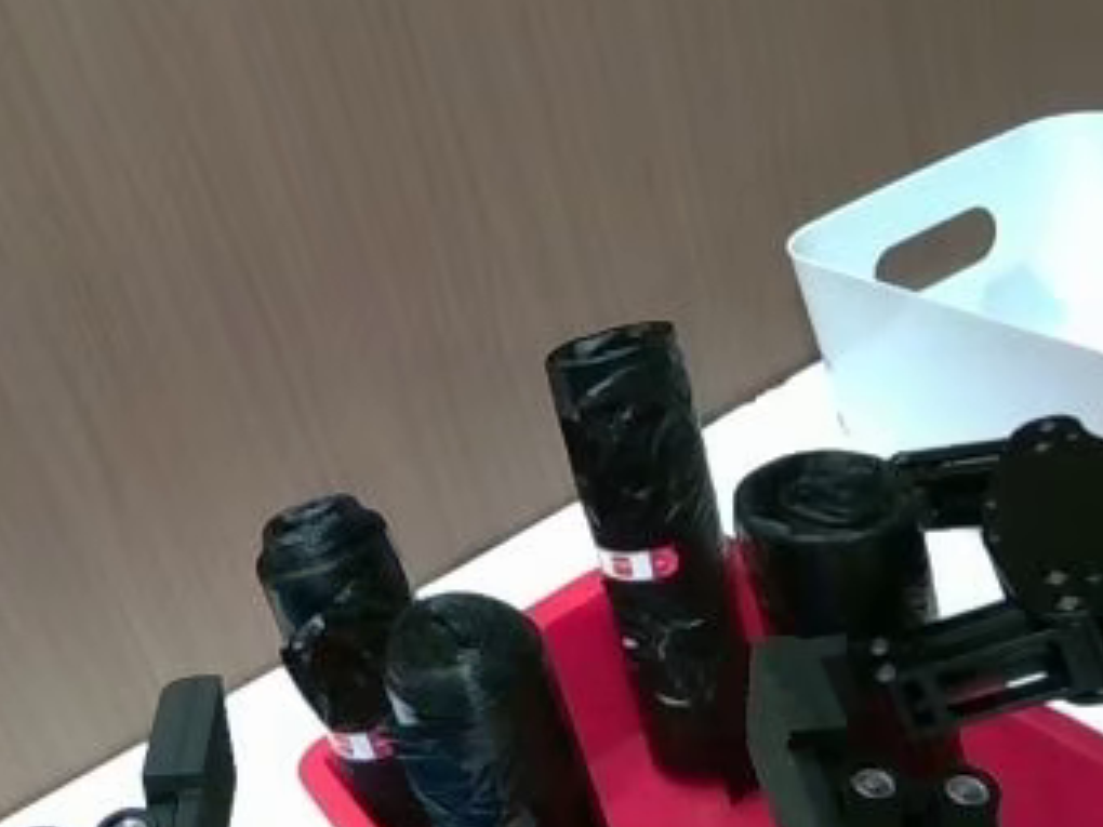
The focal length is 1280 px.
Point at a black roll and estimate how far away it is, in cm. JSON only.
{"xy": [484, 737], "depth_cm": 29.8}
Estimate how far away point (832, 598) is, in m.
0.307
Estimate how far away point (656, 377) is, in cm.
42.7
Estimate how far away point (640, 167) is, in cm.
65.6
